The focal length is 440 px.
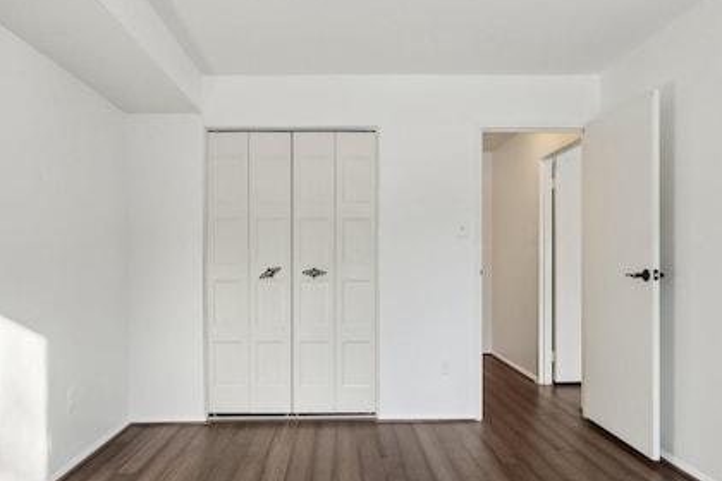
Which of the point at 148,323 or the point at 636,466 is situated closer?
the point at 636,466

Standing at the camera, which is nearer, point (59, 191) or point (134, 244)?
point (59, 191)

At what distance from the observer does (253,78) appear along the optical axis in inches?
131

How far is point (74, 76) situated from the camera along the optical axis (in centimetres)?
258

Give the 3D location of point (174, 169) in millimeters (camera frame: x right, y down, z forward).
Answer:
(-1382, -509, 3236)

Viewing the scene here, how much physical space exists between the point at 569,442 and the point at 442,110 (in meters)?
2.45

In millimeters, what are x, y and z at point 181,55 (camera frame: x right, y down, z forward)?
(-1146, -1153, 2840)

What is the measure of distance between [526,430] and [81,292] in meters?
3.05

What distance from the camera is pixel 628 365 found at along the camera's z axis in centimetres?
276

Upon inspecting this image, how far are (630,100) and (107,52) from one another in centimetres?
303

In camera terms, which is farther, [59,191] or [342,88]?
[342,88]

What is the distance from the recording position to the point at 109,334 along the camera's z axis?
2.87m

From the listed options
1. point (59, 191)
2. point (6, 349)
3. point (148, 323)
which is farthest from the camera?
point (148, 323)

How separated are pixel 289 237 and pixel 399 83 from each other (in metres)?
1.40

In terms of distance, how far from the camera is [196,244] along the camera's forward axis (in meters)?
3.22

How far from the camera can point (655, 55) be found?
2872 millimetres

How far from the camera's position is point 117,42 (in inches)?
85.4

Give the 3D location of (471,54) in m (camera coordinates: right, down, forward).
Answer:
(0.72, -1.21, 3.06)

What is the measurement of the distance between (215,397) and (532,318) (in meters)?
3.10

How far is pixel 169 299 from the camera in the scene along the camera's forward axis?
318 centimetres

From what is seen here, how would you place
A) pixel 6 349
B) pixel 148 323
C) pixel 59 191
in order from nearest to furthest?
pixel 6 349 → pixel 59 191 → pixel 148 323

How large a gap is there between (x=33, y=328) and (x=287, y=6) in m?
2.13

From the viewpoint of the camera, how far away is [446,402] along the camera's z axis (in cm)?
325
